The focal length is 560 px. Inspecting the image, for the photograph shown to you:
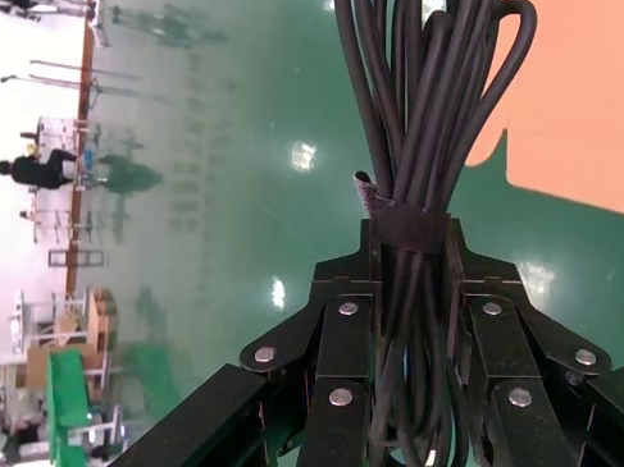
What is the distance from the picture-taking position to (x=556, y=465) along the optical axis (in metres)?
0.077

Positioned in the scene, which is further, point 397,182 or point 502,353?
point 397,182

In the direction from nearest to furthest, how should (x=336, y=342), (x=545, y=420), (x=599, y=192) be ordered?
(x=545, y=420) → (x=336, y=342) → (x=599, y=192)

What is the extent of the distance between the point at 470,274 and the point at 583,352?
35mm

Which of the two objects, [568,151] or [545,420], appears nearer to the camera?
[545,420]

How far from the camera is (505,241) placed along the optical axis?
0.524m

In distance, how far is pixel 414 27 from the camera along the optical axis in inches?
5.40

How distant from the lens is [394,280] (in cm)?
14.8

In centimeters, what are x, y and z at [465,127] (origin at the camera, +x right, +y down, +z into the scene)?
(4.0, -2.8, 14.1)

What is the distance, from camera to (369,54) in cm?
14.1

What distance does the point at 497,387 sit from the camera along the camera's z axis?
0.308 feet

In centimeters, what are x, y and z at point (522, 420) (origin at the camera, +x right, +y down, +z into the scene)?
(3.4, 3.0, 8.6)

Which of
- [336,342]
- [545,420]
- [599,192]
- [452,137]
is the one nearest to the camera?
[545,420]

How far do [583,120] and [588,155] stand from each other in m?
0.027

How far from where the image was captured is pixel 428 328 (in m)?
0.149

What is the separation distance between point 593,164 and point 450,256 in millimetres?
305

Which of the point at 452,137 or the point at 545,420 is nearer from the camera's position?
the point at 545,420

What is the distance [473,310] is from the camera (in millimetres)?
118

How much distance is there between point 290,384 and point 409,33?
89 millimetres

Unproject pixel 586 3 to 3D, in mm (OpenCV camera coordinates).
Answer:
(205, -173, 391)

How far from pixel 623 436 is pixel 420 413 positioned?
69mm

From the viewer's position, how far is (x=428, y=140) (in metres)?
0.138

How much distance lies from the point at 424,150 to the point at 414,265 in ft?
0.101
